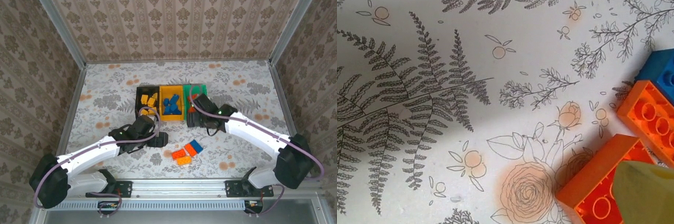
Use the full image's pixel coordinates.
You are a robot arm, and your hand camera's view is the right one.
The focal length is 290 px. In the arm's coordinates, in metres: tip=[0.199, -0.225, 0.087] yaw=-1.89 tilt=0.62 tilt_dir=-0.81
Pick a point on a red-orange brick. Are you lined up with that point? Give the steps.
Red-orange brick: at (599, 193)
Spot straight below the gripper: (428, 143)
Gap right in the image ≈ 0.098 m
Gap up in the image ≈ -0.033 m
Image right, in the arm's axes = (cos(yaw), sin(yaw)) = (cos(-1.89), sin(-1.89)) = (-0.314, -0.949)
Image up, in the arm's axes = (-sin(yaw), cos(yaw)) = (0.949, -0.314)
Move = gap right * image right + gap up * image up = 0.098 * (-0.314, -0.949) + (-0.033) * (0.949, -0.314) = (-0.062, -0.083) m
New position = tip + move = (0.199, -0.225) + (-0.062, -0.083) = (0.137, -0.308) m
Distance to move = sqrt((-0.062)^2 + (-0.083)^2) = 0.104 m
Lined up (within 0.02 m)? 0.104 >= 0.02, so no
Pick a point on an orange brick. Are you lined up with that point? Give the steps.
Orange brick: at (658, 123)
Spot straight below the gripper: (428, 143)
Gap right in the image ≈ 0.164 m
Gap up in the image ≈ 0.006 m
Image right, in the arm's axes = (cos(yaw), sin(yaw)) = (cos(-1.89), sin(-1.89)) = (-0.314, -0.949)
Image up, in the arm's axes = (-sin(yaw), cos(yaw)) = (0.949, -0.314)
Move = gap right * image right + gap up * image up = 0.164 * (-0.314, -0.949) + 0.006 * (0.949, -0.314) = (-0.046, -0.158) m
New position = tip + move = (0.199, -0.225) + (-0.046, -0.158) = (0.153, -0.383) m
Distance to move = sqrt((-0.046)^2 + (-0.158)^2) = 0.165 m
Lined up (within 0.02 m)? 0.165 >= 0.02, so no
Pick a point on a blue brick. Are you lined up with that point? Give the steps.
Blue brick: at (673, 78)
Spot straight below the gripper: (428, 143)
Gap right in the image ≈ 0.169 m
Gap up in the image ≈ 0.037 m
Image right, in the arm's axes = (cos(yaw), sin(yaw)) = (cos(-1.89), sin(-1.89)) = (-0.314, -0.949)
Image up, in the arm's axes = (-sin(yaw), cos(yaw)) = (0.949, -0.314)
Move = gap right * image right + gap up * image up = 0.169 * (-0.314, -0.949) + 0.037 * (0.949, -0.314) = (-0.018, -0.172) m
New position = tip + move = (0.199, -0.225) + (-0.018, -0.172) = (0.181, -0.397) m
Distance to move = sqrt((-0.018)^2 + (-0.172)^2) = 0.173 m
Lined up (within 0.02 m)? 0.173 >= 0.02, so no
